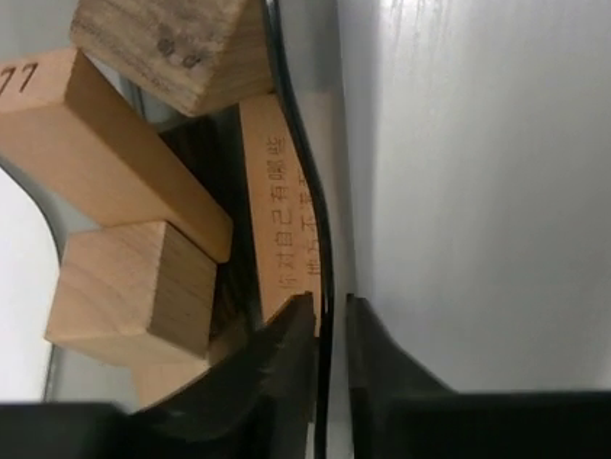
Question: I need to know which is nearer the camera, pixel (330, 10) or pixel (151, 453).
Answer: pixel (151, 453)

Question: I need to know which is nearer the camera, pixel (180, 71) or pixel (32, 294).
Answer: pixel (180, 71)

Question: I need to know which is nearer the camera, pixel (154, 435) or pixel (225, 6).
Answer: pixel (154, 435)

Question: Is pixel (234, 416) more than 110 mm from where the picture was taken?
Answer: no

